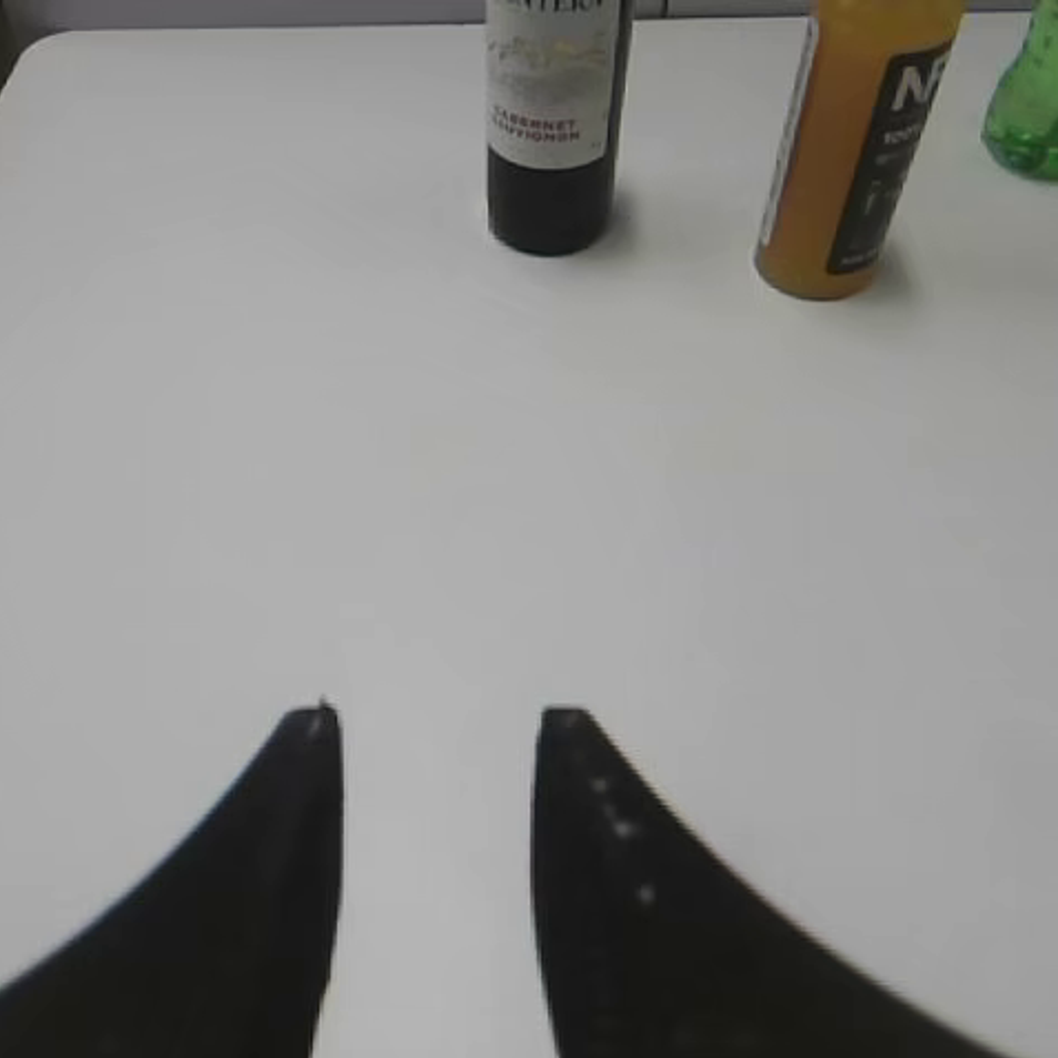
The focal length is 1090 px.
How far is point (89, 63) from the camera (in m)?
0.69
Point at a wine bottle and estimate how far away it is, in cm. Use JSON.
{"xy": [555, 123], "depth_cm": 48.3}
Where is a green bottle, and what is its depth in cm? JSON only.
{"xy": [1054, 87], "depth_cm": 51.5}
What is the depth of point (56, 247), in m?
0.57
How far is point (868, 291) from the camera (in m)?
0.50
